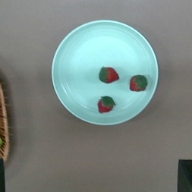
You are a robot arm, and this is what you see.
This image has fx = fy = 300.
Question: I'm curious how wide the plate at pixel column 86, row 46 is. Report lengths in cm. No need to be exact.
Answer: I'd put it at 20 centimeters.

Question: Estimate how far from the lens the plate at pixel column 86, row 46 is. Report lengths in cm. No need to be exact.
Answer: I'd estimate 56 centimeters.

